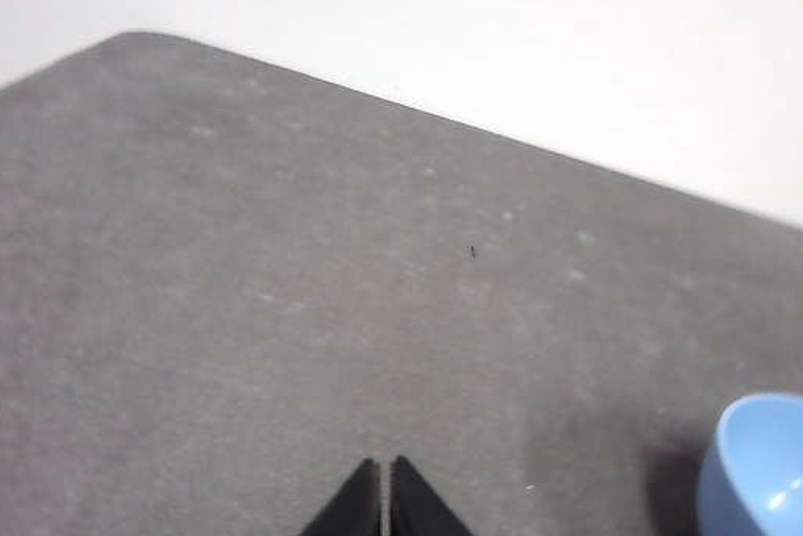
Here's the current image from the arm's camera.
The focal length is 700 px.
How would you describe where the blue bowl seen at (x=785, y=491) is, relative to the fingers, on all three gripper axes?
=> 17.7 centimeters to the right, 11.7 centimeters down, 16.5 centimeters forward
